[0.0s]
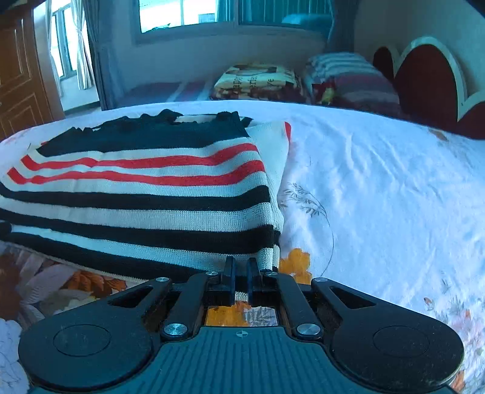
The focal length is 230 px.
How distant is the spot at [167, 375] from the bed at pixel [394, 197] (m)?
0.255 m.

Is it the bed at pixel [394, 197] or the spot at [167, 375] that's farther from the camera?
The bed at pixel [394, 197].

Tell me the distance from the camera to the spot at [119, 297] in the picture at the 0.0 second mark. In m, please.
0.067 m.

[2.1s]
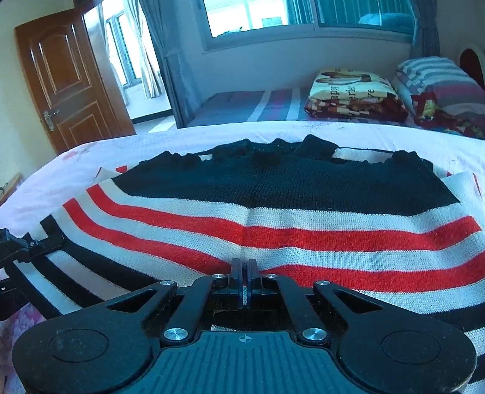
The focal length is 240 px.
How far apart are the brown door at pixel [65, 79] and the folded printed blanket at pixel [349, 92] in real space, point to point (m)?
2.260 m.

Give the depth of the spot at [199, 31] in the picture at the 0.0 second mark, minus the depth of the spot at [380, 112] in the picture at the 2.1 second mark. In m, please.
0.428 m.

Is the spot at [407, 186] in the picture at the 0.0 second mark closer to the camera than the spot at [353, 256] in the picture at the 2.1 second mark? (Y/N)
N.

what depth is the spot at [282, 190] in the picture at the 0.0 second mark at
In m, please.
0.222 m.

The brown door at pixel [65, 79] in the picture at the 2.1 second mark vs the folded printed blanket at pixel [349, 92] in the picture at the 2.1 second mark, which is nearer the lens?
The folded printed blanket.

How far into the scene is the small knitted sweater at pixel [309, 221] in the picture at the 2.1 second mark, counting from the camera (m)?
0.149 m.

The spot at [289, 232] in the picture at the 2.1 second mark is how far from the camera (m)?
0.146 m.

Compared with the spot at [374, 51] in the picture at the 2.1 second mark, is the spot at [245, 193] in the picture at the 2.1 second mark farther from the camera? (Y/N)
N.

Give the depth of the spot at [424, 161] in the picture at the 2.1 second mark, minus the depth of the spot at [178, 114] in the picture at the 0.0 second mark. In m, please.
-0.138 m.

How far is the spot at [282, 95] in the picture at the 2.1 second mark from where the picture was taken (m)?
1.457 m.

